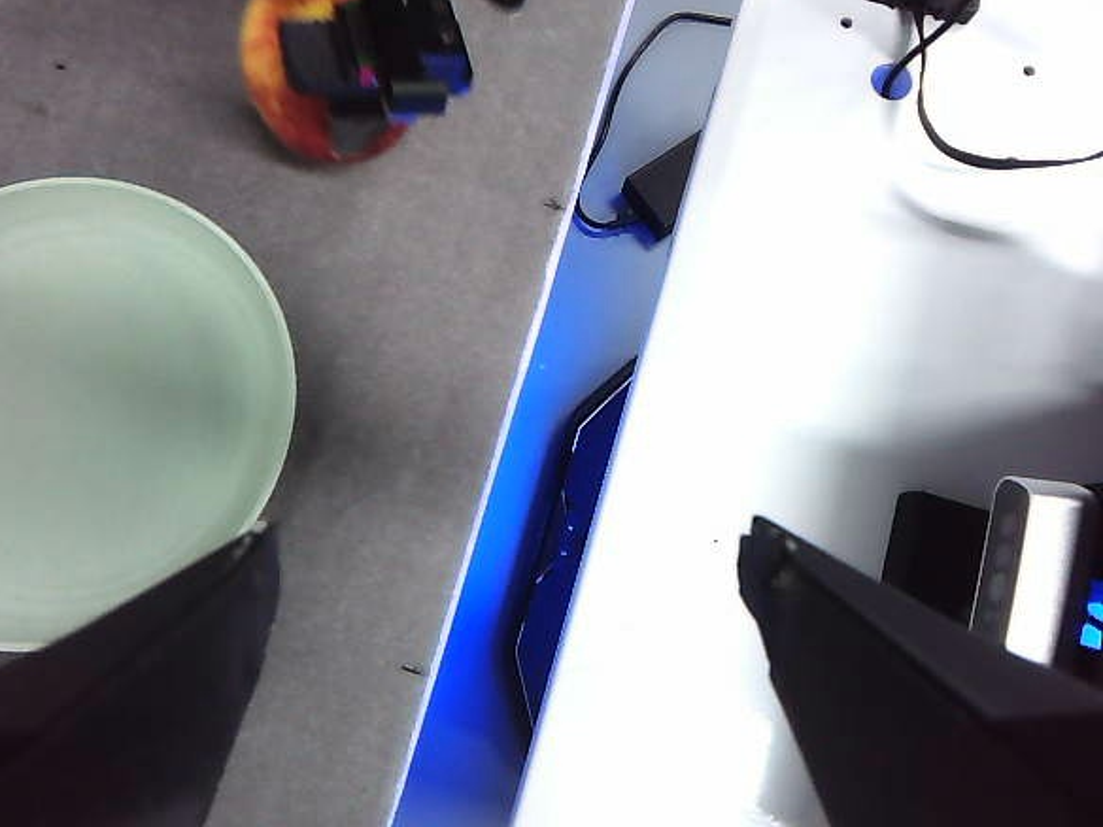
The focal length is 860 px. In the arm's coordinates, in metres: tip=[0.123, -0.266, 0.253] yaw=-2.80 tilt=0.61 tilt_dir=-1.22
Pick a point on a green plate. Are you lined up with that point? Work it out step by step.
Green plate: at (97, 378)
Where the gripper would land if lowered vertically: (521, 577)
Offset right in the image: about -0.186 m
Offset up in the image: about 0.087 m
Image right, in the arm's axes = (cos(yaw), sin(yaw)) = (cos(-2.80), sin(-2.80)) = (-0.942, -0.335)
Image up, in the arm's axes = (-sin(yaw), cos(yaw)) = (0.335, -0.942)
Move = offset right * image right + offset up * image up = -0.186 * (-0.942, -0.335) + 0.087 * (0.335, -0.942) = (0.204, -0.020) m
Target = tip + move = (0.123, -0.266) + (0.204, -0.020) = (0.327, -0.286) m
Distance to move = sqrt(0.204^2 + (-0.020)^2) = 0.205 m
Lined up (within 0.02 m)? 0.205 >= 0.02, so no
